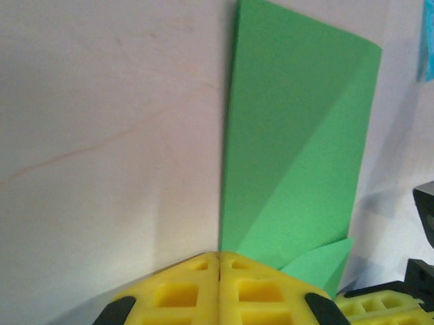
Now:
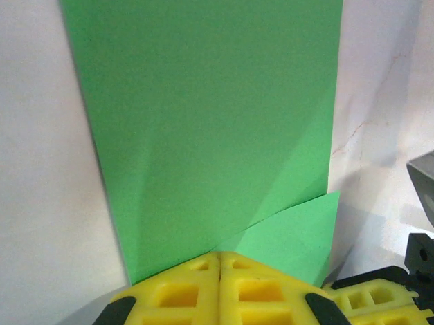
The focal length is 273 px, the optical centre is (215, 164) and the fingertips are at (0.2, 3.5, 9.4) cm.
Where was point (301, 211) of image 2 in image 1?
[326, 250]
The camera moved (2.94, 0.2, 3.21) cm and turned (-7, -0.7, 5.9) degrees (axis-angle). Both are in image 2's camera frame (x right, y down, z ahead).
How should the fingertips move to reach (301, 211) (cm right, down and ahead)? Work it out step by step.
Match in image 1: (326, 250)
Lens distortion: small
Corrected for the turn = (326, 250) rotated by (7, 0.7, -5.9) degrees = (333, 203)
Disparity in x = 333 − 301 = 32 px
Pixels from centre = 333 − 215 = 118 px
Depth = (focal length × move right − pixels from centre × move ahead) ÷ disparity = (273 × 2.94 − 118 × 3.21) ÷ 32 = (802.62 − 378.78) ÷ 32 = 423.84 ÷ 32 = 13.2 cm
Right of the camera = (x − centre x) × depth ÷ focal length = (301 − 215) × 13.2 ÷ 273 = 4.2 cm
Down from the camera = (y − centre y) × depth ÷ focal length = (211 − 164) × 13.2 ÷ 273 = 2.3 cm
Offset = (right, down, depth) − fingertips = (4.2, 2.3, 13.2) − (0.2, 3.5, 9.4) = (4.0, -1.2, 3.8) cm
Is that point where the fingertips would close? no
